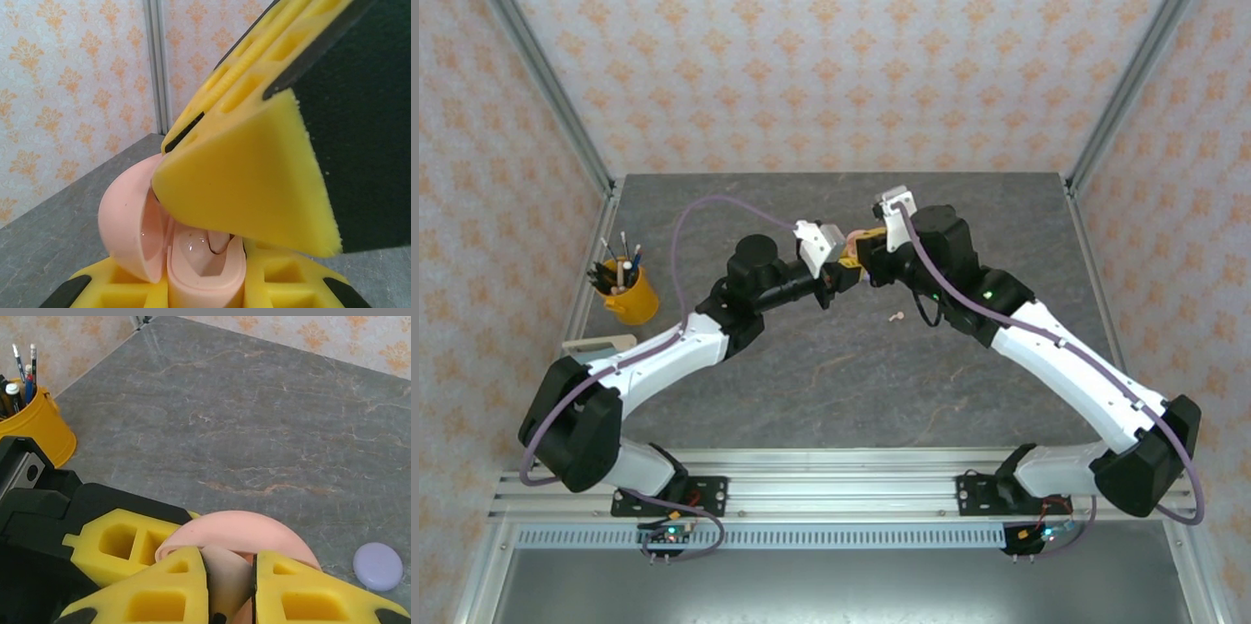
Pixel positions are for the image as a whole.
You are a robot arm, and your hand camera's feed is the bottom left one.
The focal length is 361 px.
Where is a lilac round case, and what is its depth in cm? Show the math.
Position in the image: (378, 566)
Endpoints: (353, 566), (403, 566)
Size in pixels = 403 - 353 = 50 px
True size: about 5.0 cm
Depth = focal length * true size / size in pixels = 361 * 5.0 / 50 = 36.1 cm
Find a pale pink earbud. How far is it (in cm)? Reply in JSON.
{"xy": [233, 577], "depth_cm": 9.0}
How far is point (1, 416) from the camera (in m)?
0.49
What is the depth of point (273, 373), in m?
0.62
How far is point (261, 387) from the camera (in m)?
0.60
